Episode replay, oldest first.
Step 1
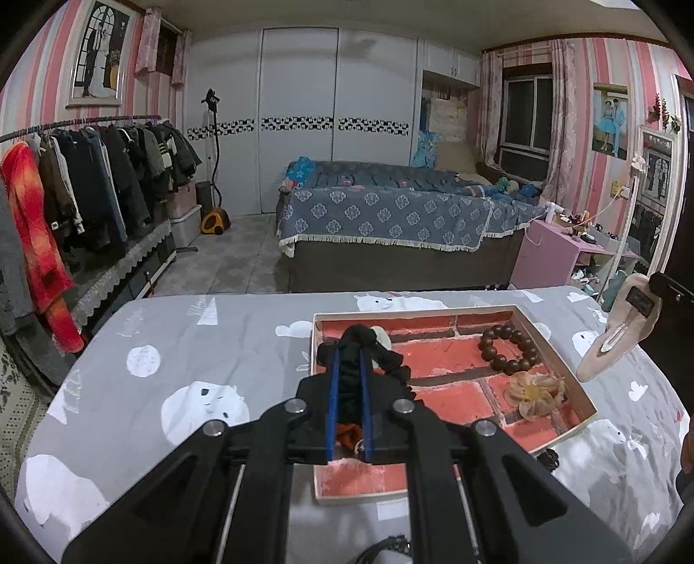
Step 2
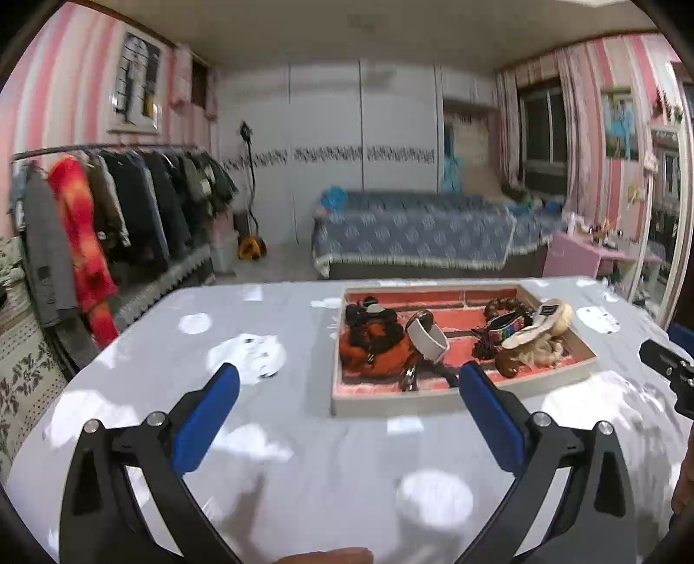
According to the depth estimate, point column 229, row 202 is 228 cm from the camera.
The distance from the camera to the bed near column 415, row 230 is 150 cm.
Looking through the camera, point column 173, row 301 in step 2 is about 45 cm away.
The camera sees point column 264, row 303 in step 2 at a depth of 45 cm.
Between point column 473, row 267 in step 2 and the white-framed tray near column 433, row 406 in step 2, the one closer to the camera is the white-framed tray near column 433, row 406 in step 2.
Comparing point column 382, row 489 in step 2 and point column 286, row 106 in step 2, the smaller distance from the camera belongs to point column 382, row 489 in step 2.
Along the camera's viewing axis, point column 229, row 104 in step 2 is 270 cm out.
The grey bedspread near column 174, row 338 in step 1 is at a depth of 32 cm.
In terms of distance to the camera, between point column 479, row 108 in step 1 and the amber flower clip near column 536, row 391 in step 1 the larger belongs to point column 479, row 108 in step 1.
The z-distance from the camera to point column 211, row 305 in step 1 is 40 cm.
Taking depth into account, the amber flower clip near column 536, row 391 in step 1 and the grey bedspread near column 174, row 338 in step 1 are 48 cm apart.
